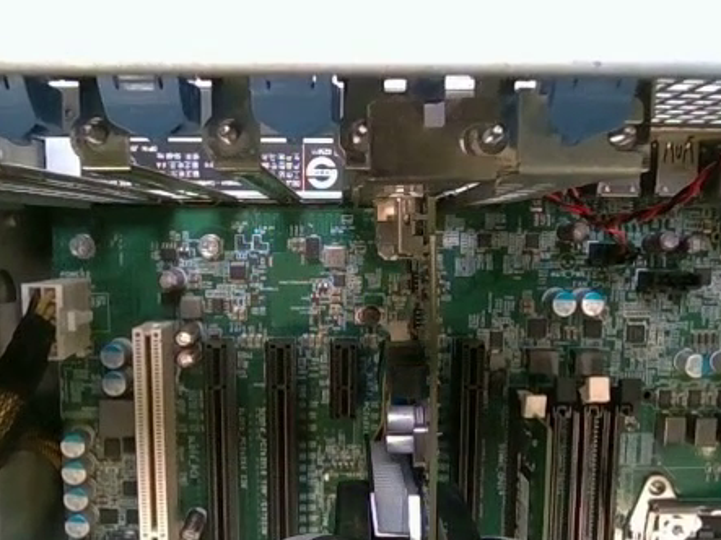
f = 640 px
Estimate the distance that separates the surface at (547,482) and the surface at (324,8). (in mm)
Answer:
194
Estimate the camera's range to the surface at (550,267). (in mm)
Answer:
213
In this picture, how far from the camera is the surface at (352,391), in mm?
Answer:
207
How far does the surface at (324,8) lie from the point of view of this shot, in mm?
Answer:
57
